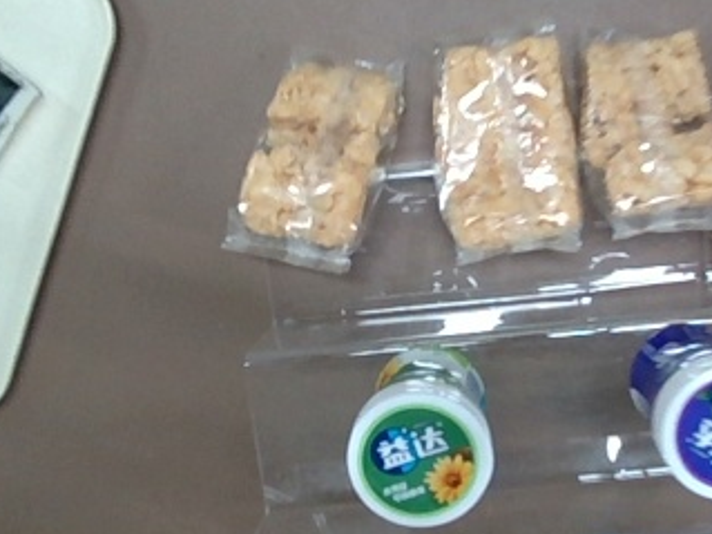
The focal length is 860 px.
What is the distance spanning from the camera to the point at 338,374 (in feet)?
1.630

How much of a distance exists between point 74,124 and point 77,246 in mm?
68

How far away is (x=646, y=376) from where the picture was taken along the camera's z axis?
362mm

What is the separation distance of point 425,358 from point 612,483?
0.168 m

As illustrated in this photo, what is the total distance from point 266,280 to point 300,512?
0.454 feet

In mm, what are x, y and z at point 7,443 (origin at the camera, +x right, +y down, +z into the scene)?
(-201, 104, 530)

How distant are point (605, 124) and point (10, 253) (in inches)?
13.26

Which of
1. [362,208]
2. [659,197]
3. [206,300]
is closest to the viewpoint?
[659,197]

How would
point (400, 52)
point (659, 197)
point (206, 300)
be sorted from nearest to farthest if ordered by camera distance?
point (659, 197), point (400, 52), point (206, 300)

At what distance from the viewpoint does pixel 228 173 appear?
49.3 centimetres

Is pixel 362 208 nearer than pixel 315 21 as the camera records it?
Yes

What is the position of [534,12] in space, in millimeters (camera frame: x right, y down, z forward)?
(96, -137, 458)

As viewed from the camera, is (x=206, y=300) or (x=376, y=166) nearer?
(x=376, y=166)

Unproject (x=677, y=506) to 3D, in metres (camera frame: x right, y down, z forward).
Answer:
(0.188, 0.140, 0.478)

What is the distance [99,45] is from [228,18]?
7.1 cm

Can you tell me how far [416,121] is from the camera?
1.555 ft

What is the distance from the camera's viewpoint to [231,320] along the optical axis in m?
0.503

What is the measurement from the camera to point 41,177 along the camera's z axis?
0.506 meters

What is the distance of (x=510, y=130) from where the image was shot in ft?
1.414

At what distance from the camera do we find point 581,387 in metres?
0.477

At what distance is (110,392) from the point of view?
20.40 inches
